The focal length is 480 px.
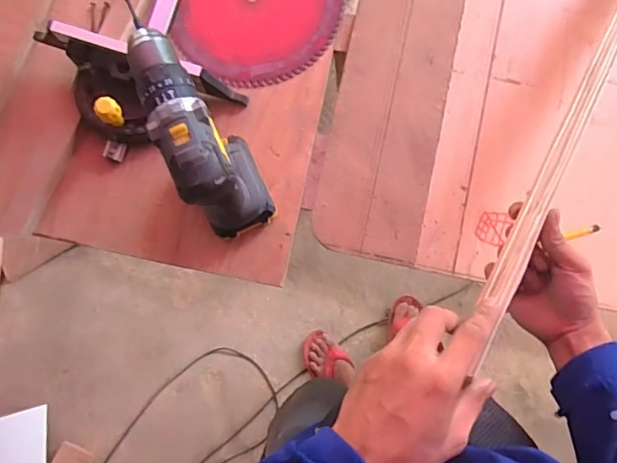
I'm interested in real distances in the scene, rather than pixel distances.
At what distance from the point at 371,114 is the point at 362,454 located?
0.416 metres

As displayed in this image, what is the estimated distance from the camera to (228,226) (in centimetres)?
55.2

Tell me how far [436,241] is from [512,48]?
26.5 cm

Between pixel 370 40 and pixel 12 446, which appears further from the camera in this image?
pixel 12 446

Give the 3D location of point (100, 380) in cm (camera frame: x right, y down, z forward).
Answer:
(-56.1, 40.3, 130.2)

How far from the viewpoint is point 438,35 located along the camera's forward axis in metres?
0.621

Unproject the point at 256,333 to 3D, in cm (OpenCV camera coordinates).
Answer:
(-14.9, 29.1, 137.5)

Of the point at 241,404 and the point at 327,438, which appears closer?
the point at 327,438

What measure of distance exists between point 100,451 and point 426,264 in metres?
1.091

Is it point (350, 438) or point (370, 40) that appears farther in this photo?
point (370, 40)

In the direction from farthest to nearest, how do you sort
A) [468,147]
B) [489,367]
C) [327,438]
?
[489,367], [468,147], [327,438]

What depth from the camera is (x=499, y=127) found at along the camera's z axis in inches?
23.78

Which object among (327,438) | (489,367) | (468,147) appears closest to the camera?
(327,438)

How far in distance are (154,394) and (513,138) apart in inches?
44.36

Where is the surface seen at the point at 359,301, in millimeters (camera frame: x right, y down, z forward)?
(148, 204, 1408)

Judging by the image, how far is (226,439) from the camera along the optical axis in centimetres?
125.9

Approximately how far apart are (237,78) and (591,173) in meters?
0.459

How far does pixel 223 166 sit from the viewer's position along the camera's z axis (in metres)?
0.403

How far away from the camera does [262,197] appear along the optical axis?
560 mm

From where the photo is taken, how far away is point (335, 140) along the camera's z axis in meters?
0.615

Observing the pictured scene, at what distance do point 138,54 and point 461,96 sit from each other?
0.389 m

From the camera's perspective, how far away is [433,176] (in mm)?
600

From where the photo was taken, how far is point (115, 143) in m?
0.609
